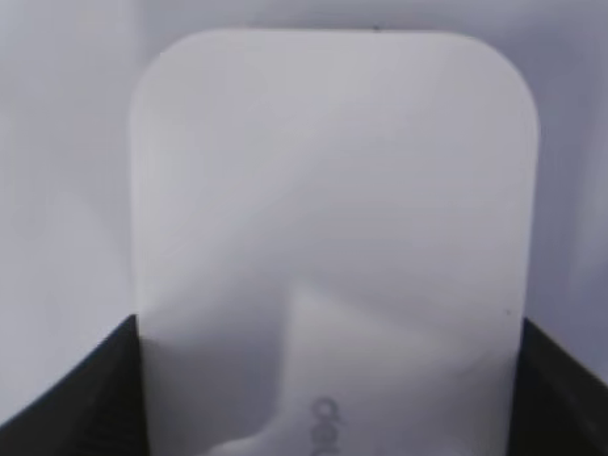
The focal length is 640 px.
What distance separates the spot at pixel (416, 17) from the spot at pixel (587, 233)? Measure in cm. A rough figure will do.
Answer: 5 centimetres.
Give the depth of the spot at pixel (292, 238) relative to the camera. Measure in cm. A rough figure will do.
Answer: 10 centimetres.
So which is further, the spot at pixel (523, 417) or the spot at pixel (587, 233)?
Answer: The spot at pixel (587, 233).
Depth of the spot at pixel (607, 199) from the viewer? Measure in cm. A rough figure will do.
Answer: 12 centimetres.
dist the spot at pixel (412, 210) to the spot at pixel (523, 417)? Measure in cm. A rough figure will do.
Answer: 4 centimetres.
what's the real distance the spot at pixel (292, 238) to the spot at pixel (607, 199)
Measure in cm. A rough figure will do.
Answer: 6 centimetres.
